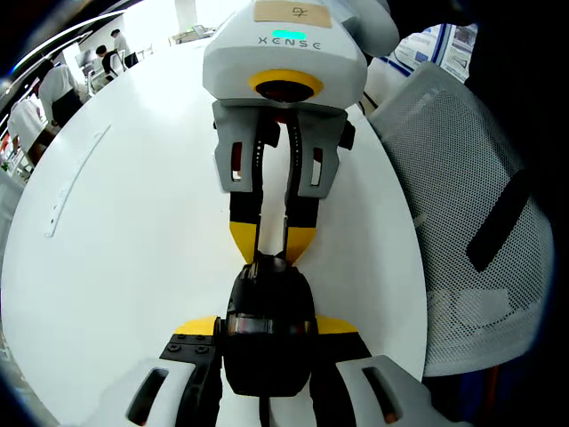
Prompt: If you measured straight from the point at <226, 163> to the point at <247, 152> with a ruler, what would you get? A rough figure will do. Use a full sentence.
Response: The distance of the point at <226, 163> from the point at <247, 152> is about 17 mm.

Prompt: If you measured straight from the point at <203, 260> to the point at <423, 165> with a ruler, what would you get? A rough figure will do. Use a full sentence.
Response: The distance of the point at <203, 260> from the point at <423, 165> is about 323 mm.

Prompt: If you measured straight from the point at <308, 132> to the point at <281, 148> with a ruler, what would you get? A rough figure will do. Use a full sentence.
Response: The distance of the point at <308, 132> from the point at <281, 148> is about 138 mm.

